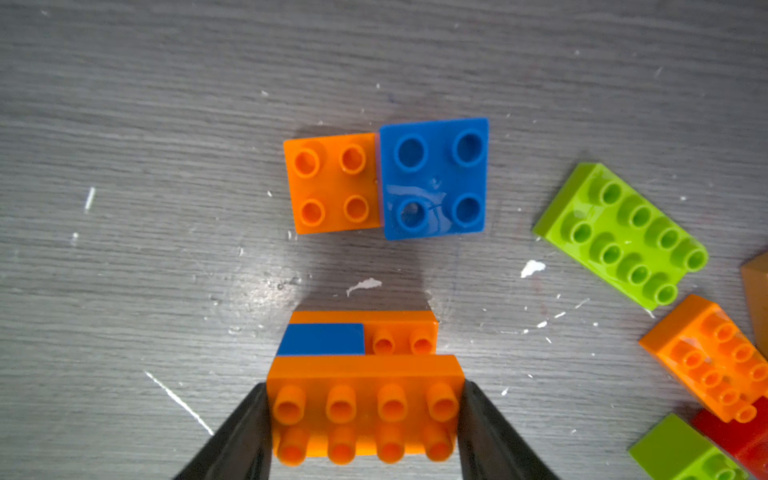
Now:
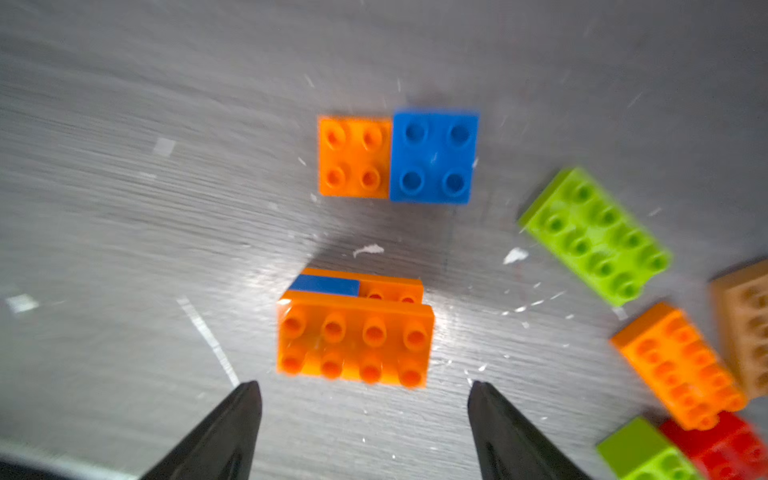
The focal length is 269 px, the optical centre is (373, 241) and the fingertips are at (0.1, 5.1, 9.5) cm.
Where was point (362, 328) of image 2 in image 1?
[376, 401]
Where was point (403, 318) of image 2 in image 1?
[425, 381]
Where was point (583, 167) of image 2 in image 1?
[604, 160]
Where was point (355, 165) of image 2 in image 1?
[335, 194]
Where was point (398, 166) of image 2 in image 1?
[394, 195]
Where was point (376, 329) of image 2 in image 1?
[395, 402]
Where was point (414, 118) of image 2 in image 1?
[408, 132]
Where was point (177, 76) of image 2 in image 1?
[85, 103]
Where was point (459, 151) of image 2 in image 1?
[470, 168]
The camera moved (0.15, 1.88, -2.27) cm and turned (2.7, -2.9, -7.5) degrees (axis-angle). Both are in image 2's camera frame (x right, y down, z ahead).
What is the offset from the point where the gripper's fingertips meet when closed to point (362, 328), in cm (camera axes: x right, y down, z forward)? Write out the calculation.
Same point in image 1: (376, 401)
Lens distortion: small
Corrected for the turn = (376, 401) rotated by (-2.7, 2.9, 7.5) degrees = (367, 418)
Disparity in y = 418 − 328 = 90 px
Pixels from centre = 418 − 241 = 177 px
Depth = (focal length × move down − pixels from centre × move ahead) / disparity = (269 × 1.88 − 177 × (-2.27)) / 90 = (505.72 − (-401.79)) / 90 = 907.51 / 90 = 10.1 cm
Right of the camera ≈ -0.4 cm
Down from the camera ≈ 3.1 cm
Offset = (right, down, depth) − fingertips = (-0.4, 3.1, 10.1) − (0.1, 5.1, 9.5) = (-0.5, -2.0, 0.6) cm
Would closing now pinch that exact spot? maybe
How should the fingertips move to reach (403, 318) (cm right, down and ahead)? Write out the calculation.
Same point in image 1: (425, 381)
Lens distortion: small
Corrected for the turn = (425, 381) rotated by (-2.7, 2.9, 7.5) degrees = (420, 406)
Disparity in y = 406 − 318 = 88 px
Pixels from centre = 406 − 241 = 165 px
Depth = (focal length × move down − pixels from centre × move ahead) / disparity = (269 × 1.88 − 165 × (-2.27)) / 88 = (505.72 − (-374.55)) / 88 = 880.27 / 88 = 10.0 cm
Right of the camera ≈ 1.1 cm
Down from the camera ≈ 2.7 cm
Offset = (right, down, depth) − fingertips = (1.1, 2.7, 10.0) − (0.1, 5.1, 9.5) = (1.0, -2.4, 0.5) cm
Would closing now pinch that exact spot? no
